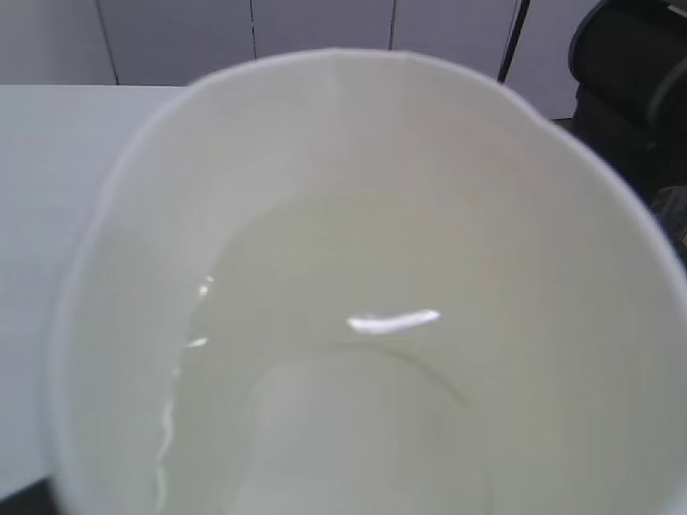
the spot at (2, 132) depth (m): 0.443
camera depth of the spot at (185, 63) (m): 1.463
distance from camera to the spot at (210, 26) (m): 1.407
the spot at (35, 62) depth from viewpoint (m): 1.037
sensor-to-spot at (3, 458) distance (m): 0.238
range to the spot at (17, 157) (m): 0.417
